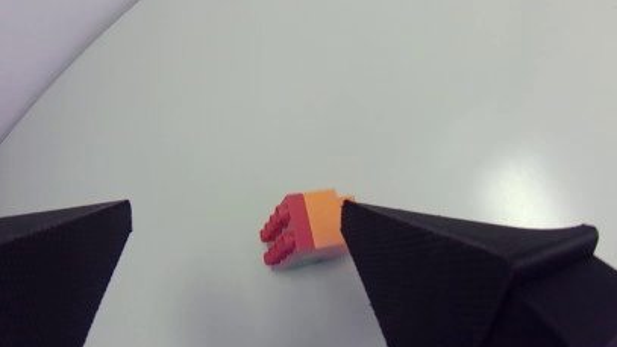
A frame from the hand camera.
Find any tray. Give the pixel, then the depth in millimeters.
Not in view.
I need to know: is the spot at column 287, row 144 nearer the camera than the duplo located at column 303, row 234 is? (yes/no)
No.
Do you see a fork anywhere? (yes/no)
No.
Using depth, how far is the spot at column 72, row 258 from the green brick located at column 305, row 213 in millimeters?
Green brick not found.
